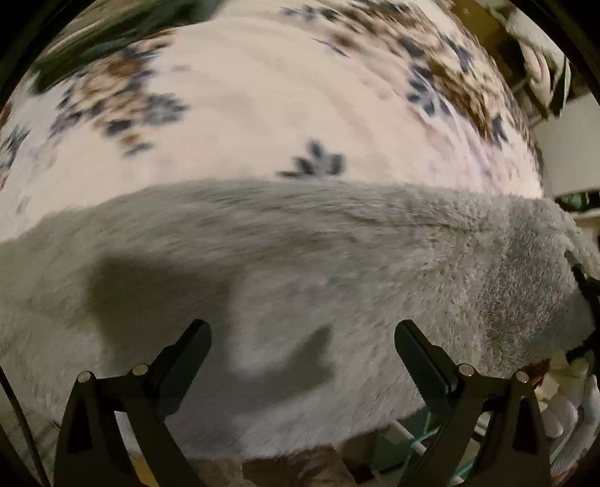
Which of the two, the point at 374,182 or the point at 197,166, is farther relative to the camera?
the point at 374,182

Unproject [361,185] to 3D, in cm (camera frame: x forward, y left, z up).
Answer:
(16.5, -4.5, 5.2)

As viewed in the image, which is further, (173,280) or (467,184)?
(467,184)

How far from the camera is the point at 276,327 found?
15.8 centimetres

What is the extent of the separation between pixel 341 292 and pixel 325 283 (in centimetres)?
1.5

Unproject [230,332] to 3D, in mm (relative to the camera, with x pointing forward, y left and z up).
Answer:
(149, 50, -54)

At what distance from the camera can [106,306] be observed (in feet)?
0.410

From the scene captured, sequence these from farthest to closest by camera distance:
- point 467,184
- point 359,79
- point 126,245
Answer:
point 467,184, point 359,79, point 126,245

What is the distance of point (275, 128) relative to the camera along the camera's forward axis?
140 millimetres

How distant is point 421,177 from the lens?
0.581 feet

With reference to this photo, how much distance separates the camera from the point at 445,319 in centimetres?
19.5

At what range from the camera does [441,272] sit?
19.2 cm

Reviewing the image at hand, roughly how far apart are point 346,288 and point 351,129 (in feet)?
0.401

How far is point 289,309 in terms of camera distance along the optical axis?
160mm

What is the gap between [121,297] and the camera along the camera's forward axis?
5.06 inches

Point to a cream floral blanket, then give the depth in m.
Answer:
(263, 112), 0.137 m

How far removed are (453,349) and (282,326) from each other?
19.5 cm
